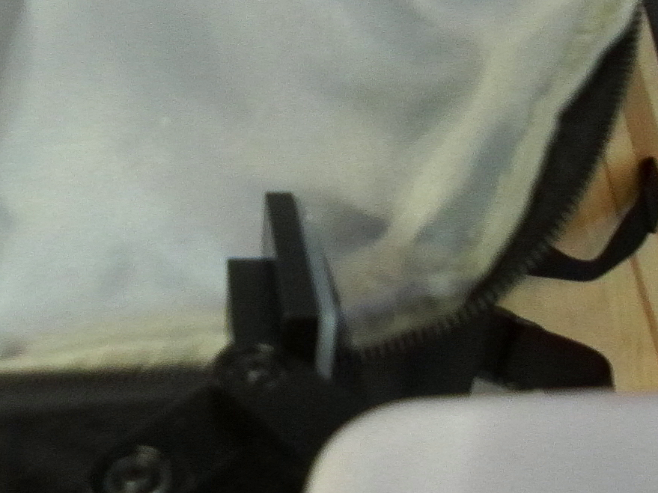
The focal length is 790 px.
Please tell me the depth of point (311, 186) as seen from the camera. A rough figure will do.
around 23 centimetres
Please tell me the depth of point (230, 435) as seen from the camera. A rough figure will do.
around 10 centimetres
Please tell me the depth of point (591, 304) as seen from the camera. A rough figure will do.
around 45 centimetres
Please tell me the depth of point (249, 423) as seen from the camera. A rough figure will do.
around 10 centimetres
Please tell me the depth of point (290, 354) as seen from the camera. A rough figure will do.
around 11 centimetres
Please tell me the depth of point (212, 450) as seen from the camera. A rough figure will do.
around 10 centimetres
